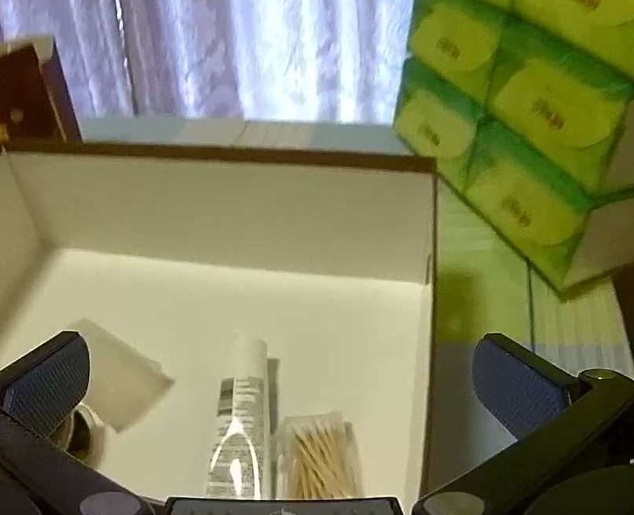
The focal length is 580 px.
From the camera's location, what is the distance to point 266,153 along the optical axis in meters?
0.39

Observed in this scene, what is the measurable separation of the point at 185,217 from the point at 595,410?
0.39m

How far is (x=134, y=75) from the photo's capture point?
1.49 m

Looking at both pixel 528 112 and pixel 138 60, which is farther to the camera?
pixel 138 60

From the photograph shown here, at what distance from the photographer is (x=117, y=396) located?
1.185 ft

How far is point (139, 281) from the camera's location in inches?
18.21

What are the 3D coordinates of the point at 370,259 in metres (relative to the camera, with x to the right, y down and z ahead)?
(0.040, 0.002, 0.436)

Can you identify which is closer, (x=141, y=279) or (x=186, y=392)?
(x=186, y=392)

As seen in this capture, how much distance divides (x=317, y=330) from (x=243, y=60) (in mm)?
1218

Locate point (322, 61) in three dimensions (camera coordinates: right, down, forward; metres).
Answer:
(0.017, -0.496, 1.438)

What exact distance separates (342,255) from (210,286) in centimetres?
10.7

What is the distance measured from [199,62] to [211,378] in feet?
4.10

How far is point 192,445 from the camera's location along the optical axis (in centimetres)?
35.7

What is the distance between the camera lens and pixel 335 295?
1.453ft

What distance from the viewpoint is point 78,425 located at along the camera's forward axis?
0.34 meters

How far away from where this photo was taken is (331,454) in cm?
32.9

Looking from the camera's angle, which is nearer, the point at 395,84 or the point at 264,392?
the point at 264,392

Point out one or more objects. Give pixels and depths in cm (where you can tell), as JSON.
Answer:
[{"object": "brown-rimmed white box", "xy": [205, 204], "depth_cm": 42.4}, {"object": "dark red gift box", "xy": [9, 110], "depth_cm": 45.9}, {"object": "clear plastic cup", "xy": [126, 373]}, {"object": "white tube", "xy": [240, 408], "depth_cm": 35.2}]
